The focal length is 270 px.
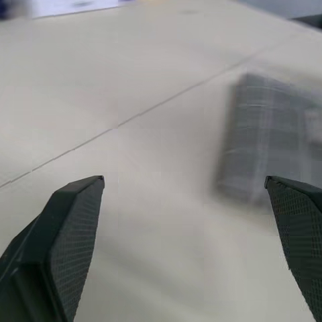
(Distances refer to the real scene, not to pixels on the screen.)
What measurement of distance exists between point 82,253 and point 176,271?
0.272ft

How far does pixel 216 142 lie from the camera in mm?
246

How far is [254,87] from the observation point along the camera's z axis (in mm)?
336

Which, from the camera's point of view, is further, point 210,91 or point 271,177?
point 210,91

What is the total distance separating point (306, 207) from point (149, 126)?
0.625ft

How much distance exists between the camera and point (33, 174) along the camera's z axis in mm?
193

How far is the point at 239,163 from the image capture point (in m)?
0.227

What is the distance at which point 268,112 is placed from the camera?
0.971 ft

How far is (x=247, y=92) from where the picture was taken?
325mm

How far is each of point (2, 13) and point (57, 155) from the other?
32.1cm

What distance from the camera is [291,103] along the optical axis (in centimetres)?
31.8

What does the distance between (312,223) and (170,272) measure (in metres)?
0.091

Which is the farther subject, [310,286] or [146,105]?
[146,105]

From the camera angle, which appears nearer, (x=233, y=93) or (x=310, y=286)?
(x=310, y=286)

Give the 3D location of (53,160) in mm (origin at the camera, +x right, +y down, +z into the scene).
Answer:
(-84, -1, 206)

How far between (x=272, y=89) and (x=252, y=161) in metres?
0.156

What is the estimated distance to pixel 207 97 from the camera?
1.001 feet

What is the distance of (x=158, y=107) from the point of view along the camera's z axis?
27.8 centimetres

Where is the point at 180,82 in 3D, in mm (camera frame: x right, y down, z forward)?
(24, -97, 324)

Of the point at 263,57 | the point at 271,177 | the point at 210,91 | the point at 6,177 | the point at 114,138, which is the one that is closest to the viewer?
the point at 271,177

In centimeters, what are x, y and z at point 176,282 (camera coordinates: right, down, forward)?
(0.8, 6.5, 14.0)

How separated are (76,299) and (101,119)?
0.653ft

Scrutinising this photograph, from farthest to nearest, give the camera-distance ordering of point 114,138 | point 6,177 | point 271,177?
point 114,138, point 6,177, point 271,177
